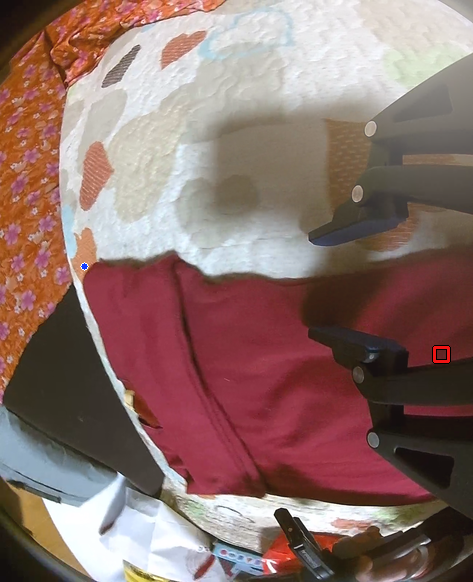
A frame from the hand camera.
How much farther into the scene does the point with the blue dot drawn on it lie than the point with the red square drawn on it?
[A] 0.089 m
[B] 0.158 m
[B] 0.158 m
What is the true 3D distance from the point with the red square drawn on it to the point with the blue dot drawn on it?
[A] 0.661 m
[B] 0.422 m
[B] 0.422 m
